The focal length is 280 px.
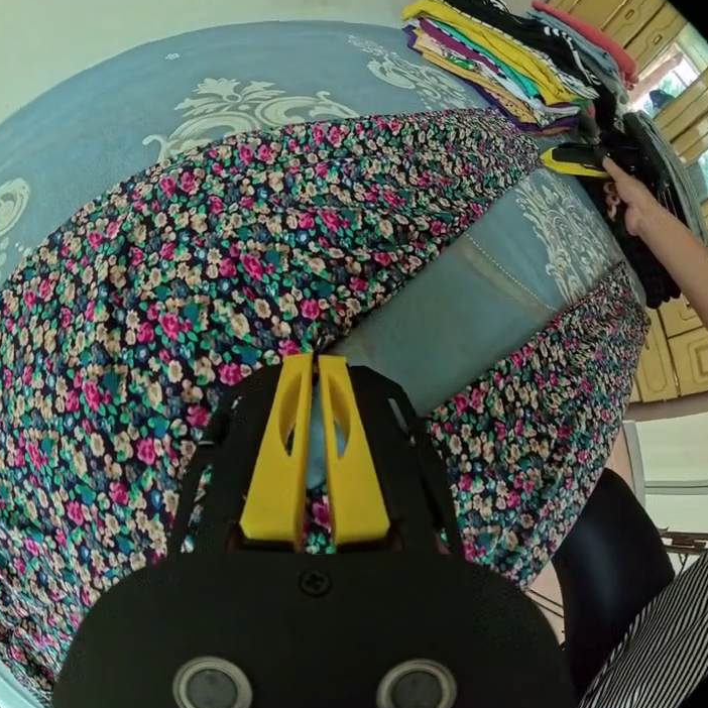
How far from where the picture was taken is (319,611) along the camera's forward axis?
0.129ft

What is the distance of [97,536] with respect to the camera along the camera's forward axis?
166 millimetres

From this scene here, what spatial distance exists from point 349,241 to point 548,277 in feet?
1.24

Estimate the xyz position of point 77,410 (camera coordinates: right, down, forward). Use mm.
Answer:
(-277, 55, 194)

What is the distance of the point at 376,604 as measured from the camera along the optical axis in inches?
1.64

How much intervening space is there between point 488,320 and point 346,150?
0.32 m

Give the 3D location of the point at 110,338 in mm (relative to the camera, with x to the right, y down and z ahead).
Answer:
(-246, -19, 220)

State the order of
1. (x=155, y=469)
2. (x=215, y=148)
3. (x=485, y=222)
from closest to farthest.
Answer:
(x=155, y=469) < (x=215, y=148) < (x=485, y=222)

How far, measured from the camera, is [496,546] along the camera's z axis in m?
0.29

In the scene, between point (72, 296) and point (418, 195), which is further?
point (418, 195)

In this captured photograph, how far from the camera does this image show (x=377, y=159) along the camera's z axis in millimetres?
376

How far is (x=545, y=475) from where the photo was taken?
0.33 meters

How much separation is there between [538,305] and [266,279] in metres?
0.41

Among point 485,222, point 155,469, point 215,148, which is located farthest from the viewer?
point 485,222

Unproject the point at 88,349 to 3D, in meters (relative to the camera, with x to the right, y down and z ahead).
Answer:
(-0.272, -0.009, 0.210)

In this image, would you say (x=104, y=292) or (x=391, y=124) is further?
(x=391, y=124)

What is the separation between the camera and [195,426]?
231 millimetres

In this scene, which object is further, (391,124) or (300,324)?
(391,124)

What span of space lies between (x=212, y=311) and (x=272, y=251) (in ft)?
0.31

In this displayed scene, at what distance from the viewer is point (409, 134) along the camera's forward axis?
16.40 inches

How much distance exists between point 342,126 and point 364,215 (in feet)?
0.60

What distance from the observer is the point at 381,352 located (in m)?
0.30

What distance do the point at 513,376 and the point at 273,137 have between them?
1.527 feet
